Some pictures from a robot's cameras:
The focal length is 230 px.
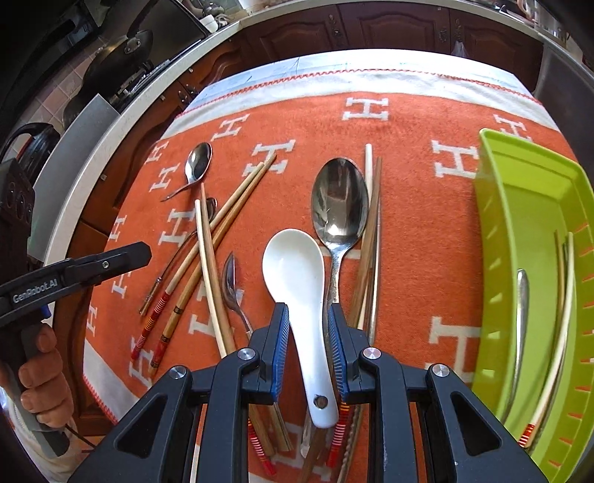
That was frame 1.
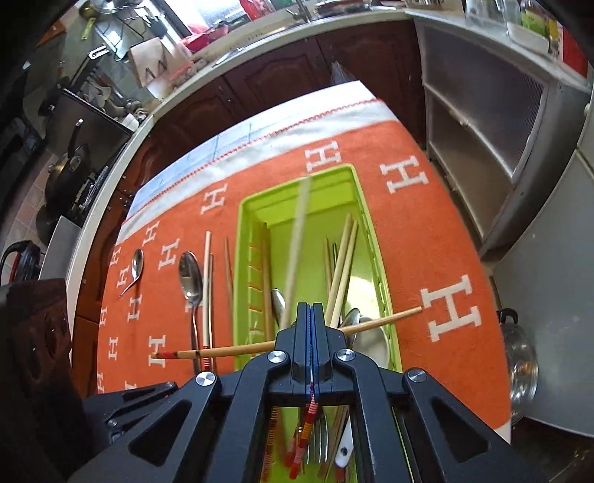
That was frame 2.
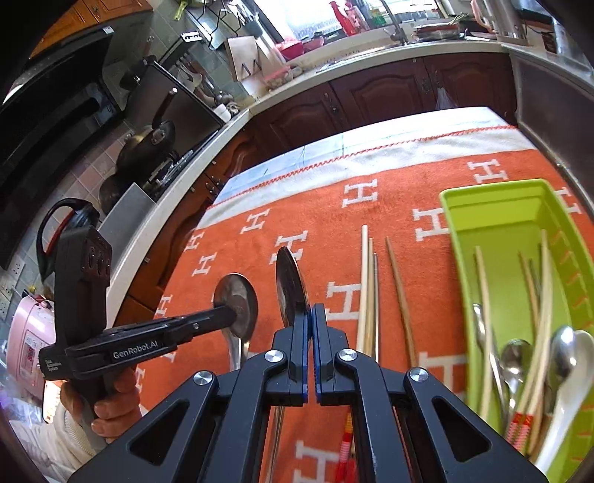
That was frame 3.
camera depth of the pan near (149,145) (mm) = 544
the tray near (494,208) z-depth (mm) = 151
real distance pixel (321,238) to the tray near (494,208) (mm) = 192
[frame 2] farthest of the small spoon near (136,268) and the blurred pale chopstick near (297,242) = small spoon
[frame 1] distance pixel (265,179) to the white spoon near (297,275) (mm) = 100
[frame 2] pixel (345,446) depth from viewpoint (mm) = 125
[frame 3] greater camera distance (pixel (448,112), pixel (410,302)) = pixel (448,112)
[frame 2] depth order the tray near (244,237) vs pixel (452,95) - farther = pixel (452,95)
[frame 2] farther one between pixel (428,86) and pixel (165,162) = pixel (165,162)
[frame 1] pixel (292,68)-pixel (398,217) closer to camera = pixel (398,217)
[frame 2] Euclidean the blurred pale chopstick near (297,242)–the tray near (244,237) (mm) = 52
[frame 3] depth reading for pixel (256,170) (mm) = 529
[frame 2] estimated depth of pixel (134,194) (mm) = 596
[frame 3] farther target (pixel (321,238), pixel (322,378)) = pixel (321,238)
